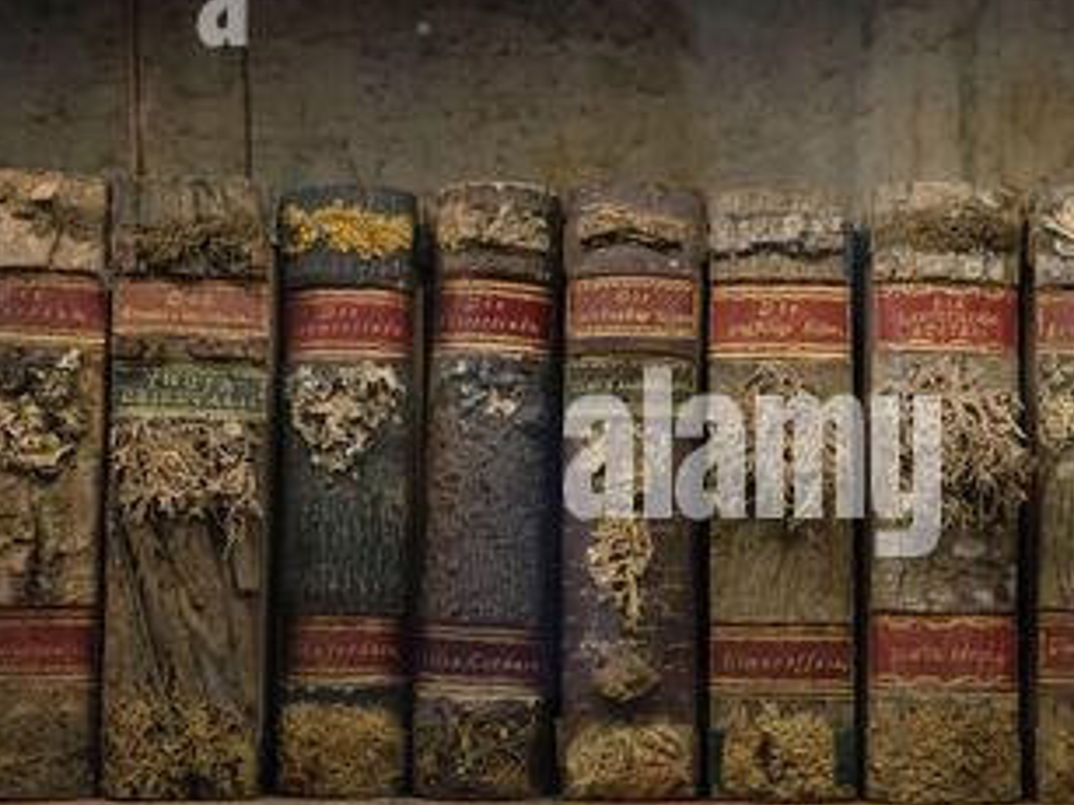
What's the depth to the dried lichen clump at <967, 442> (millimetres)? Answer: 871 mm
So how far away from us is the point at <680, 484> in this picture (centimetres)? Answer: 88.3 cm
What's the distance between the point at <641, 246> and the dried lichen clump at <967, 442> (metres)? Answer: 0.123 m
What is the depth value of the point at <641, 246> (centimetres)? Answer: 88.6 cm
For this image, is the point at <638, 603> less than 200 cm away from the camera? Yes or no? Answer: yes
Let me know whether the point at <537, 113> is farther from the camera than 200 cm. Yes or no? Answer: no
